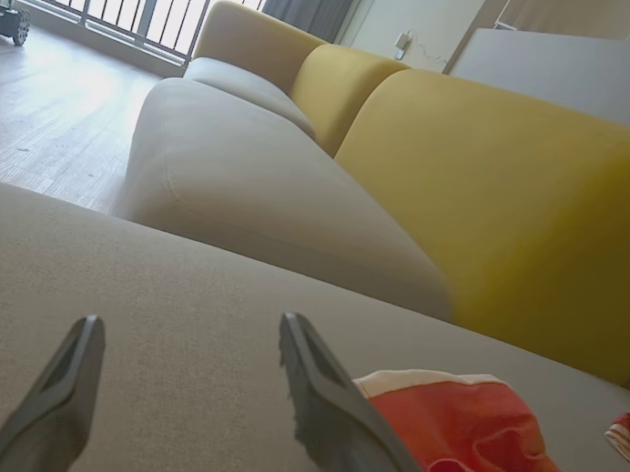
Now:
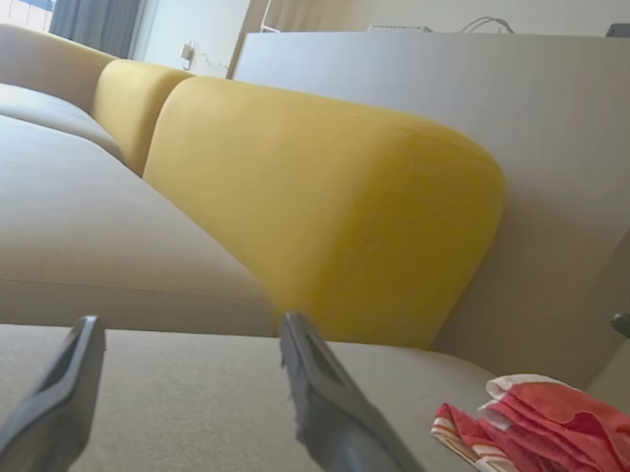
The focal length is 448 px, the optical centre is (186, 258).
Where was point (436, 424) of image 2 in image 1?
[612, 429]
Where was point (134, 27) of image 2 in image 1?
[348, 12]
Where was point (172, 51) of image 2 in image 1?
[386, 39]
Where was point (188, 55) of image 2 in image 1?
[404, 44]
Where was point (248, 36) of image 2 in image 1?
[478, 32]
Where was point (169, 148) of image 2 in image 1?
[367, 137]
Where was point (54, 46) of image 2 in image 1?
[266, 26]
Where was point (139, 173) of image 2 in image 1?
[332, 155]
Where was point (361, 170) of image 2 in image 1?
[586, 186]
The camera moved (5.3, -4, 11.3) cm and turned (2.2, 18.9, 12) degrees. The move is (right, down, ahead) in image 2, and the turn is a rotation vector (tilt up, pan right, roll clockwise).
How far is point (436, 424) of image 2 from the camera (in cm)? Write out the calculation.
Same point in image 1: (612, 429)
Lens distortion: too large to triangulate
Estimated depth: about 38.6 cm
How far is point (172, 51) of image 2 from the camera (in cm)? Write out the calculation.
Same point in image 1: (386, 39)
Lens distortion: small
With the camera's turn undone = (386, 39) rotated by (-2.2, -18.9, -12) degrees = (183, 55)
Parallax in x = 183 - 172 = 11 px
Pixels from centre = 183 - 186 = -3 px
Depth = (focal length * move right - pixels from centre * move ahead) / parallax = (448 * 5.3 - (-3) * 11.3) / 11 = (2374.4 - (-33.9)) / 11 = 2408.3 / 11 = 218.9 cm
